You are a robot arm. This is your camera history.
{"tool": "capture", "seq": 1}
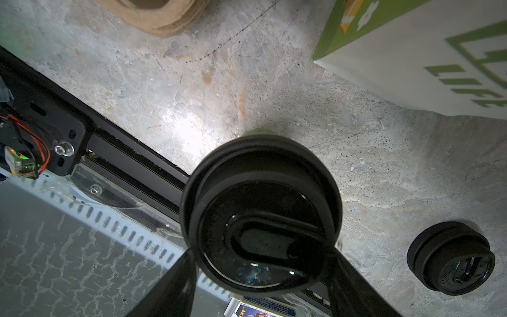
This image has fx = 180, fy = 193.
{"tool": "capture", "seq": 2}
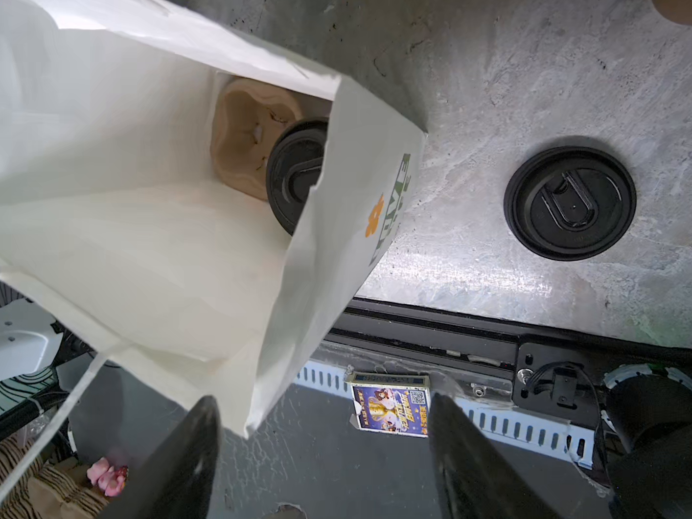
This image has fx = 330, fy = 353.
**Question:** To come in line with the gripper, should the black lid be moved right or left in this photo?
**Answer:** left

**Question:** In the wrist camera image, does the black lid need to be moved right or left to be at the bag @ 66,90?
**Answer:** left

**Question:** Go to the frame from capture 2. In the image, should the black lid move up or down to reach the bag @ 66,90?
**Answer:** up

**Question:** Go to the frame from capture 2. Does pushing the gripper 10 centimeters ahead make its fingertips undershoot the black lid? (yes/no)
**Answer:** Yes.

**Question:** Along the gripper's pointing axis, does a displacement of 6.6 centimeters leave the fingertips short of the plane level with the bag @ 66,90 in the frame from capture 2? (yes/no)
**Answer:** Yes.

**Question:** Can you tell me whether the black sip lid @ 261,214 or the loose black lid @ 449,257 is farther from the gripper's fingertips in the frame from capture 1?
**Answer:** loose black lid

